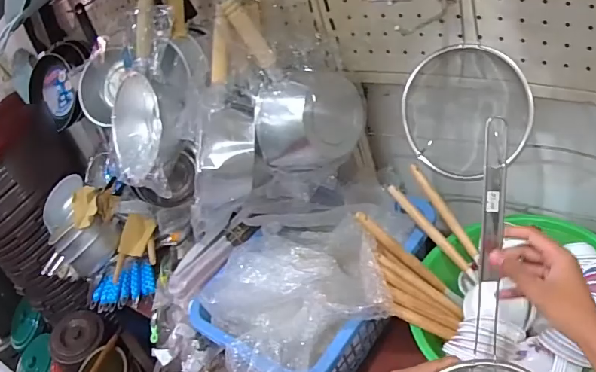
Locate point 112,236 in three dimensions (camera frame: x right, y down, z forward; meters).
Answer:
(-0.487, 0.104, 1.123)

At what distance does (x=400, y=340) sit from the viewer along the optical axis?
76.1 cm

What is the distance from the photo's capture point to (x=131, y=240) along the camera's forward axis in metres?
1.119

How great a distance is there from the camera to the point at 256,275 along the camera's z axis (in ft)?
2.303

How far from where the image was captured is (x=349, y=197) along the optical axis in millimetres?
860

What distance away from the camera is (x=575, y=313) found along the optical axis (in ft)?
1.165

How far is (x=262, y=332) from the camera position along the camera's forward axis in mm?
678

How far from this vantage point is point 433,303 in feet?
2.025

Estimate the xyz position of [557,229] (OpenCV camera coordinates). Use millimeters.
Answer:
(416, 64, 663)

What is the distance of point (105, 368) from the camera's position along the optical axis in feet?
4.124

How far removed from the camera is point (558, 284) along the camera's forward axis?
373 mm
